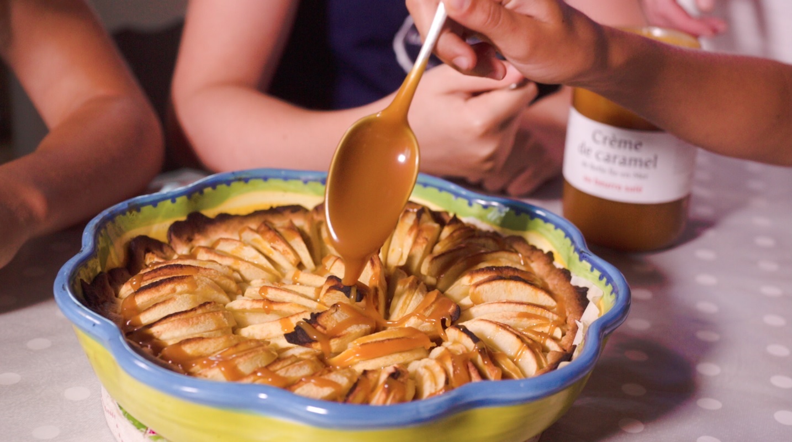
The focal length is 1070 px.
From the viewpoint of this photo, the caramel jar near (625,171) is 27.8 inches away.
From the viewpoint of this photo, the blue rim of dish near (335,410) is 17.9 inches away.
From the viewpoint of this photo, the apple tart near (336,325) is 21.8 inches away.
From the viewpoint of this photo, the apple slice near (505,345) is 22.0 inches away.
